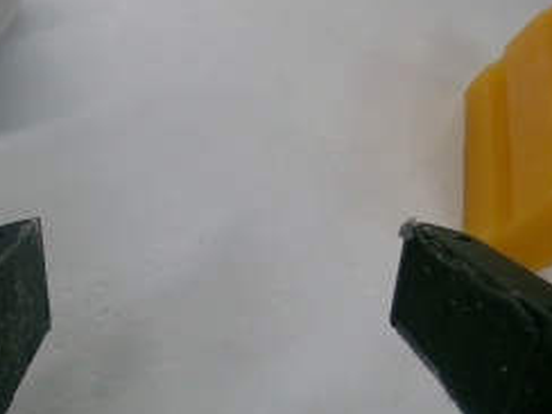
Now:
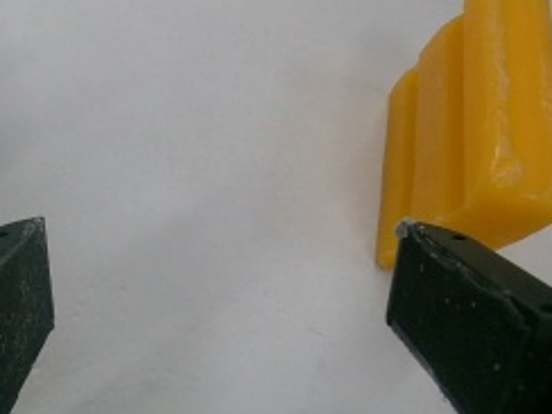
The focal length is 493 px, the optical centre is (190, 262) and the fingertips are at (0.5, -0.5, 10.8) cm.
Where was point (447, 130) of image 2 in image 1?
out of view
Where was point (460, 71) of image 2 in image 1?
out of view
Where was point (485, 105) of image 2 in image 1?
out of view
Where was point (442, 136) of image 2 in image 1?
out of view
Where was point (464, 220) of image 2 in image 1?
out of view
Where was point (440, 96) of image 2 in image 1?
[543, 75]
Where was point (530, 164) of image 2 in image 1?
out of view
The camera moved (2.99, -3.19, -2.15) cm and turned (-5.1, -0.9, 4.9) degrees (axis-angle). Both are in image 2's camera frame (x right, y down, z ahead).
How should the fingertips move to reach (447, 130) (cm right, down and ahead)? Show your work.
Same point in image 1: out of view, so can't triangulate
Estimated depth: about 18.6 cm
Right of the camera = (x - centre x) * depth / focal length = (447 - 190) * 18.6 / 493 = 9.7 cm
Down from the camera = (y - centre y) * depth / focal length = (130 - 262) * 18.6 / 493 = -5.0 cm
From the fingertips = (right, down, depth) - fingertips = (9.7, -5.0, 18.6) - (0.5, -0.5, 10.8) = (9.2, -4.5, 7.8) cm
Would the fingertips close on that exact spot? no
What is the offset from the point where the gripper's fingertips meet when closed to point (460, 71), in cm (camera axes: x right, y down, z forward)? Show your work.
Same point in image 1: out of view, so can't triangulate
Estimated depth: about 19.3 cm
Right of the camera: about 10.7 cm
Down from the camera: about -7.6 cm
From the fingertips = (right, down, depth) - fingertips = (10.7, -7.6, 19.3) - (0.5, -0.5, 10.8) = (10.2, -7.1, 8.5) cm
Would the fingertips close on that exact spot? no
